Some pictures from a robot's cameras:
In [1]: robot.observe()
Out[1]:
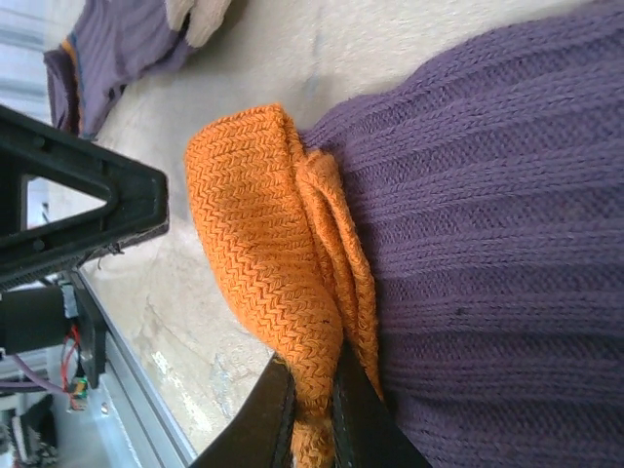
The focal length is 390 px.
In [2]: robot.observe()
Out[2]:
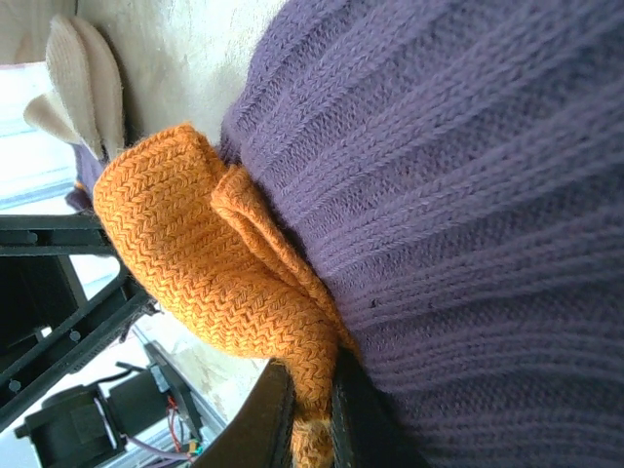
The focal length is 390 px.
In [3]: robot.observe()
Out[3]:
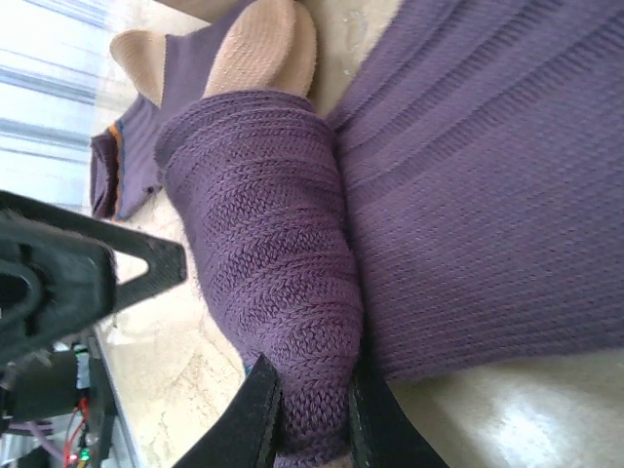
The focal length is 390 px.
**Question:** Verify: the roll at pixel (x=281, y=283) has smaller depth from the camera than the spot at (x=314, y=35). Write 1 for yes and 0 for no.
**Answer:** 1

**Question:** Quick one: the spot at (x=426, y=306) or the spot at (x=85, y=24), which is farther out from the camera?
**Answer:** The spot at (x=85, y=24)

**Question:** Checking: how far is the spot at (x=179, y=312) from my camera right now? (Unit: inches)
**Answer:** 8.7 inches

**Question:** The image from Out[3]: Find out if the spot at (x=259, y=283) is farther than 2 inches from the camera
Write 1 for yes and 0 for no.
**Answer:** 1

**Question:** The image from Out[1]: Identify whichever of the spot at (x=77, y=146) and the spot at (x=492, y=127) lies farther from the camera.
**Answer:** The spot at (x=77, y=146)

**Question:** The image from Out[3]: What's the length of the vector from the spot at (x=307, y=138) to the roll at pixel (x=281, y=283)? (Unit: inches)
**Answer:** 1.5 inches

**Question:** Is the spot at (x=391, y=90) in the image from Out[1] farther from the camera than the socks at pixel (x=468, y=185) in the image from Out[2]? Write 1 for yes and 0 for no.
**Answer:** 1

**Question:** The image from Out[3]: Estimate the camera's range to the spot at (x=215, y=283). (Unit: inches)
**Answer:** 3.3 inches

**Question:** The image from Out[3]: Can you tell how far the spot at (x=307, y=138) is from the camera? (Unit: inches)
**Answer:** 3.7 inches

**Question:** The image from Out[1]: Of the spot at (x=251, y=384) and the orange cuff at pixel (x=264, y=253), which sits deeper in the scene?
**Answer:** The spot at (x=251, y=384)

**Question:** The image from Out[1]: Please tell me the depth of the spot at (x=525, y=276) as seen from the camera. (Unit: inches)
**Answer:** 2.6 inches

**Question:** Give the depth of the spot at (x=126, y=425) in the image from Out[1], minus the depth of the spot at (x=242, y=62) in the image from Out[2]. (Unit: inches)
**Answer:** 7.9 inches

